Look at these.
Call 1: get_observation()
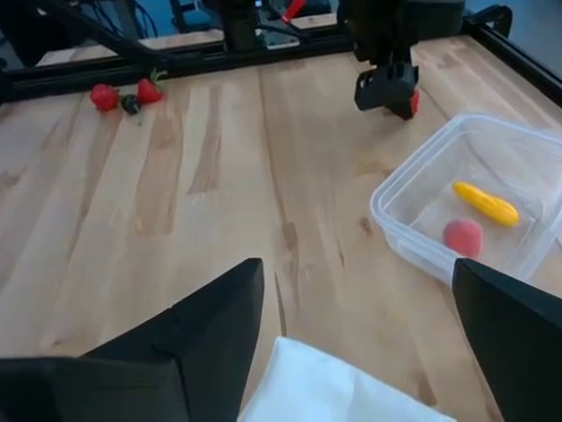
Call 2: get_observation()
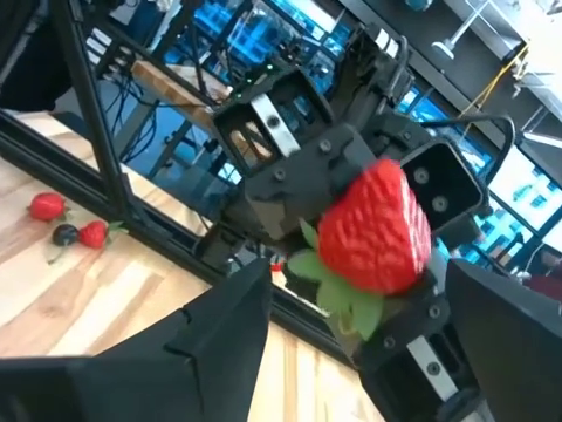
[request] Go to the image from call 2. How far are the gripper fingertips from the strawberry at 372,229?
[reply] It's 17 mm.
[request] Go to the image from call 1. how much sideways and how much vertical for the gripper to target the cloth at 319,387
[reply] Move 18 mm to the left and 113 mm down to align with the cloth at 319,387.
